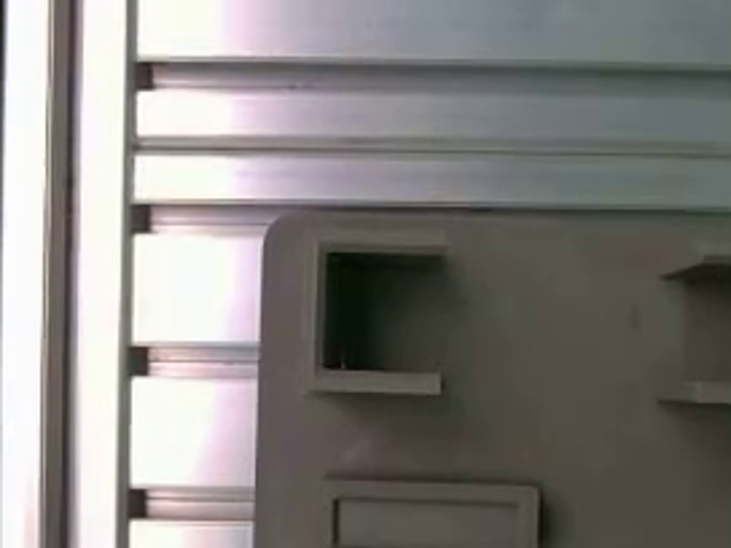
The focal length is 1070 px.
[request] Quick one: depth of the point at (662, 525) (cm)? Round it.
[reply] 28 cm.
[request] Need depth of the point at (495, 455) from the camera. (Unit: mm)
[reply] 285 mm.
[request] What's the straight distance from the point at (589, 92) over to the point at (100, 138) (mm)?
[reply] 137 mm.
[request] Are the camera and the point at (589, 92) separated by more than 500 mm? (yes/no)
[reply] No.
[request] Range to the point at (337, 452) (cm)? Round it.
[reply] 29 cm.
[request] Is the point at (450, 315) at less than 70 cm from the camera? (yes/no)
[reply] Yes.
